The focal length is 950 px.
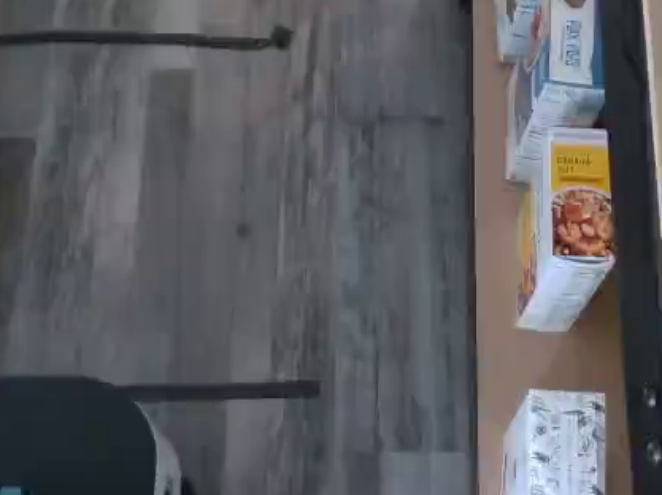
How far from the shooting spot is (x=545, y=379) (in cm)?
98.9

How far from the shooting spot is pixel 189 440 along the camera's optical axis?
1050mm

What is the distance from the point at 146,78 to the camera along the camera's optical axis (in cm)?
123.4

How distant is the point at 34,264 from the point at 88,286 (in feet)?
0.24

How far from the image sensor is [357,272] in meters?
1.11

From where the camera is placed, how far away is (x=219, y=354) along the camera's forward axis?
3.549 feet

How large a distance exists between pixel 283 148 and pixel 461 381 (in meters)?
0.36

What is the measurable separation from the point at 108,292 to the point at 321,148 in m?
0.30

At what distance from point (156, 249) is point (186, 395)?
0.596ft

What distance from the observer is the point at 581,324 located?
1013 millimetres

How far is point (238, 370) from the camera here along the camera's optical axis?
3.522 ft

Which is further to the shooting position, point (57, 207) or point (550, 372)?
point (57, 207)

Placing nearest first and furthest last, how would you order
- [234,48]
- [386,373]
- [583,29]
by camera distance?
[583,29] → [386,373] → [234,48]

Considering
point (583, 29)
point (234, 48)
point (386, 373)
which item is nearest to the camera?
point (583, 29)

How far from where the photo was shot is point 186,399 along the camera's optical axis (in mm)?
1068

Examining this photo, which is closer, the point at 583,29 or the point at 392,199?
the point at 583,29

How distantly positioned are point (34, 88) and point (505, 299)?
0.64 meters

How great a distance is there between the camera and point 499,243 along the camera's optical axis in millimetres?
1053

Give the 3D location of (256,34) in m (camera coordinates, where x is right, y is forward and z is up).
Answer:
(-0.094, 1.254, 0.270)

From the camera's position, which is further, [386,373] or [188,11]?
[188,11]

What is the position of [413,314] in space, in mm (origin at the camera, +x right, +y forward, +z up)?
(94, 1090, -77)

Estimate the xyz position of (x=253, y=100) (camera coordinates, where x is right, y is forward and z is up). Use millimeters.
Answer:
(-95, 1214, 181)

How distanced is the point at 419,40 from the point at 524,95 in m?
0.27
